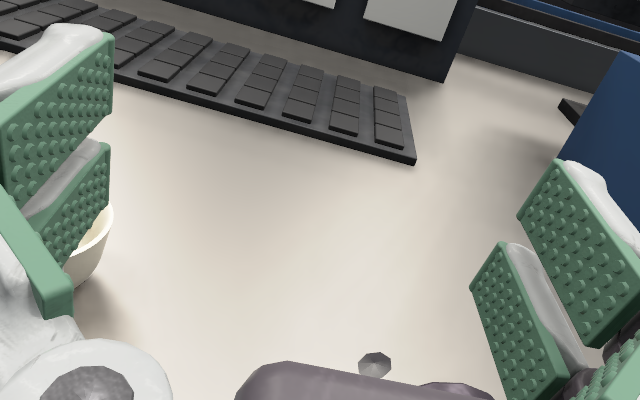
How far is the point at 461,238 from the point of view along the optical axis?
1.743 feet

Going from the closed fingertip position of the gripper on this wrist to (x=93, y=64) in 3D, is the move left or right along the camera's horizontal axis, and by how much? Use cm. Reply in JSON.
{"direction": "left", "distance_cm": 4.9}

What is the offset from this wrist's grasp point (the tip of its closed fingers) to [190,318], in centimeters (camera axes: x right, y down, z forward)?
(-9.1, 8.8, 20.9)

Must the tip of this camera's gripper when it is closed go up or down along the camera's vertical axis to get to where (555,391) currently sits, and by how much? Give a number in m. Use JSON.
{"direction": "down", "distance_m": 0.050}

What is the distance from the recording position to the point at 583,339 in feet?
0.344

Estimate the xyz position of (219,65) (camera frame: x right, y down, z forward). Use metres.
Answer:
(-0.145, -0.193, 0.709)

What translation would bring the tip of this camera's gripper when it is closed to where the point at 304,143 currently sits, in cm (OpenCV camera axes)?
(-2.0, -6.6, 48.5)

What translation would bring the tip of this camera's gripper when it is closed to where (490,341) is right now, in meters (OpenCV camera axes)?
(0.048, 0.045, 0.003)

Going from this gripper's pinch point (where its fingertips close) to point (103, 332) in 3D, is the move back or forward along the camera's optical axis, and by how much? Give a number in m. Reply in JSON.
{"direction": "forward", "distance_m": 0.182}

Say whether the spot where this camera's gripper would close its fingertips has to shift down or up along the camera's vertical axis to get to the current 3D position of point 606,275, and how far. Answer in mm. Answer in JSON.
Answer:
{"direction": "down", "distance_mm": 21}

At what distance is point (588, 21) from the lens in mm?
1296

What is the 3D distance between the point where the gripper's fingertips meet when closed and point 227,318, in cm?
24.5

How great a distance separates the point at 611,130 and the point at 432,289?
1.349ft

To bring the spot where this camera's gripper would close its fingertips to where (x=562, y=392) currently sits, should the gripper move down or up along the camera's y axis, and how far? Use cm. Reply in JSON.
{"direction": "down", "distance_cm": 5.0}

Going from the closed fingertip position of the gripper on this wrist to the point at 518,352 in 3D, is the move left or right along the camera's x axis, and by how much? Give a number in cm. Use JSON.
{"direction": "right", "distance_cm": 5.0}

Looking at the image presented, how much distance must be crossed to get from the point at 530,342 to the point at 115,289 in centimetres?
30.2

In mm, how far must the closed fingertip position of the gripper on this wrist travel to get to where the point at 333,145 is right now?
507

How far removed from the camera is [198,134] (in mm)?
568

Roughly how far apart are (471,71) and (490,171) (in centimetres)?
55.8

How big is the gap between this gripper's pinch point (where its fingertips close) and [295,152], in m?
0.462
